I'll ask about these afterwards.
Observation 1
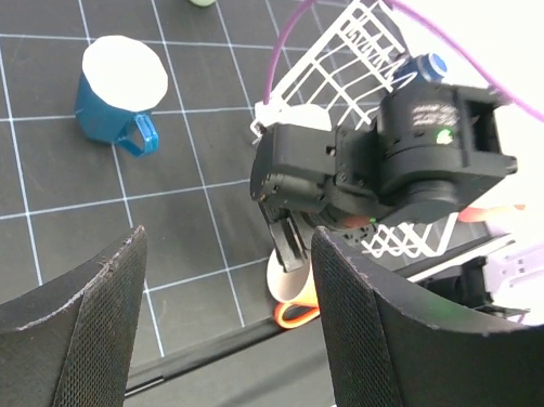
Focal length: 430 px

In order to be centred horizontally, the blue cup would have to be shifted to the right.
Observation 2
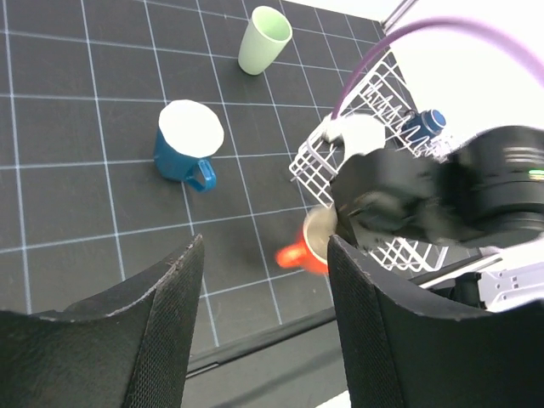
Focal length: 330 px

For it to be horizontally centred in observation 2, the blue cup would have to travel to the right.
